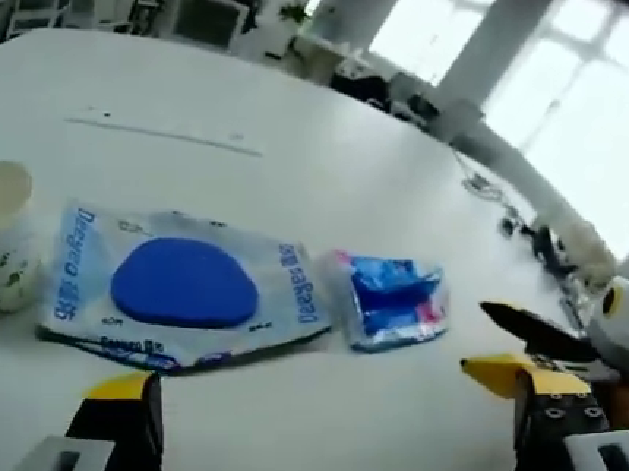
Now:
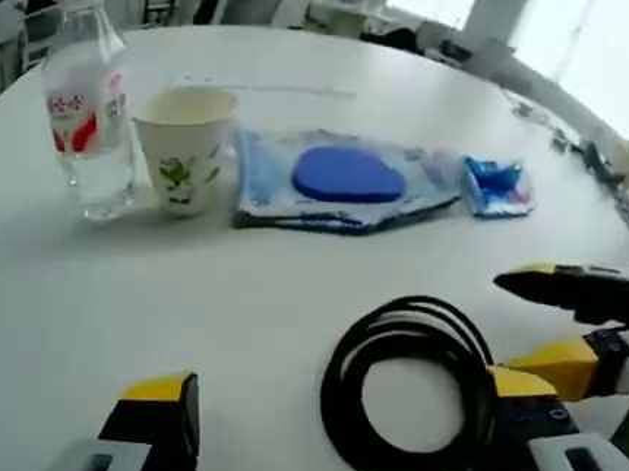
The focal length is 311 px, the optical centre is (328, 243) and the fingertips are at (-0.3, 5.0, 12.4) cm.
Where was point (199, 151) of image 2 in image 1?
out of view
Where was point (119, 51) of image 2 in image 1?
out of view
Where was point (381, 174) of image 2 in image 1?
[228, 287]
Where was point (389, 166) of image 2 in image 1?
[247, 272]
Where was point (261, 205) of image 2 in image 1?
[65, 318]
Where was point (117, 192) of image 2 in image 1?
out of view
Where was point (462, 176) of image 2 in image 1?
[345, 295]
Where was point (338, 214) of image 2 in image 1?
[146, 346]
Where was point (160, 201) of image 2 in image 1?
out of view
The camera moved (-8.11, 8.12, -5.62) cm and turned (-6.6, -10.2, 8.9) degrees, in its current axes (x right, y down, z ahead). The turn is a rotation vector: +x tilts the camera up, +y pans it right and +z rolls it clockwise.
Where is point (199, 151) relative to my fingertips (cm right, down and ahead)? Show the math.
Match in image 1: out of view, so can't triangulate
Estimated depth: about 17.8 cm
Right of the camera: about -8.1 cm
Down from the camera: about -5.8 cm
Offset = (right, down, depth) - fingertips = (-8.1, -5.8, 17.8) - (-0.3, 5.0, 12.4) = (-7.8, -10.8, 5.4) cm
Between the fingers? no
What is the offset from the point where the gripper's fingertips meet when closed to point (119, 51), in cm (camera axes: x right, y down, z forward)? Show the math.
Match in image 1: out of view, so can't triangulate
Estimated depth: about 13.1 cm
Right of the camera: about -12.9 cm
Down from the camera: about -11.8 cm
Offset = (right, down, depth) - fingertips = (-12.9, -11.8, 13.1) - (-0.3, 5.0, 12.4) = (-12.6, -16.8, 0.7) cm
Between the fingers? no
